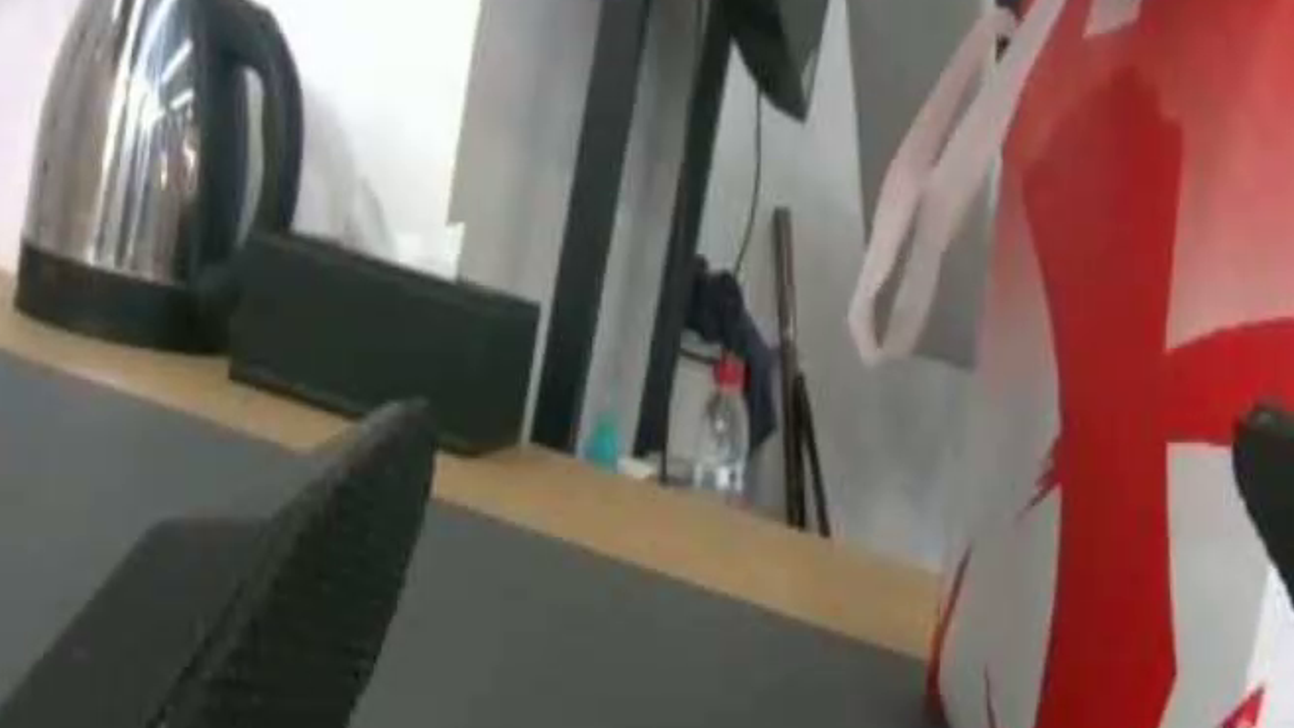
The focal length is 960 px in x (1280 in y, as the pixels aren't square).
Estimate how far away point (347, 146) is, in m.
0.877
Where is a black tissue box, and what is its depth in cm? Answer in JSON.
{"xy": [341, 331], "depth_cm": 75.9}
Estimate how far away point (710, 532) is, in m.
0.819
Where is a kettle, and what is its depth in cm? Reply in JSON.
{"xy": [138, 217], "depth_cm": 76.5}
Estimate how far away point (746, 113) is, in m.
2.635
